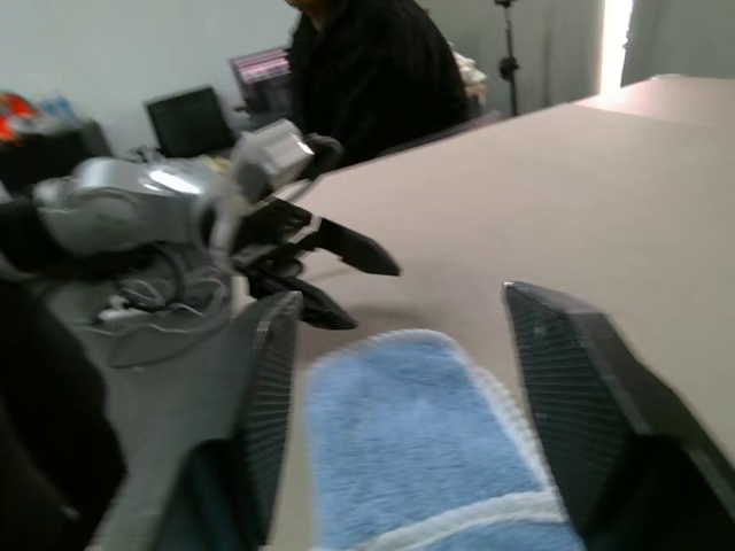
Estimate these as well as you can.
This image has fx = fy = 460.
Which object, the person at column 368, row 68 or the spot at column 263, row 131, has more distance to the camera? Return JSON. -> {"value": "person at column 368, row 68"}
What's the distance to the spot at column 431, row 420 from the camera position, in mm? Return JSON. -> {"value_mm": 234}
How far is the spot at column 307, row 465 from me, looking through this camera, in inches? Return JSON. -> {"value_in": 9}
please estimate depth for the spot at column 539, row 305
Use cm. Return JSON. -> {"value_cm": 9}
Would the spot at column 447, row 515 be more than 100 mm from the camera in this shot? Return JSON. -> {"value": true}
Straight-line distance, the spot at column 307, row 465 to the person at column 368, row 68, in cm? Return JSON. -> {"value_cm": 81}
